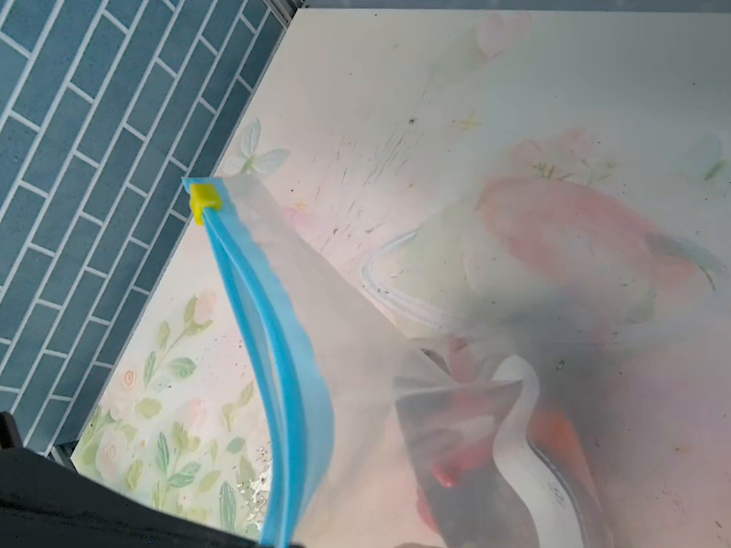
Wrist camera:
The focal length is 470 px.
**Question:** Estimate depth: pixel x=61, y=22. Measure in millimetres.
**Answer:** Approximately 500 mm.

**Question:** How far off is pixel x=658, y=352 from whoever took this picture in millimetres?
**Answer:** Approximately 373 mm.

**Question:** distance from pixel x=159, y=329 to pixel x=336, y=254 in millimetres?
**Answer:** Approximately 285 mm.

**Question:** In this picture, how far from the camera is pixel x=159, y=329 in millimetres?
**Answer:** Approximately 614 mm.

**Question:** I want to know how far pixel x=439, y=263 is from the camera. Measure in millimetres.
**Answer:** Approximately 465 mm.

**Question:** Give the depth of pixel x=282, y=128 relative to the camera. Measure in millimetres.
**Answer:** Approximately 625 mm.

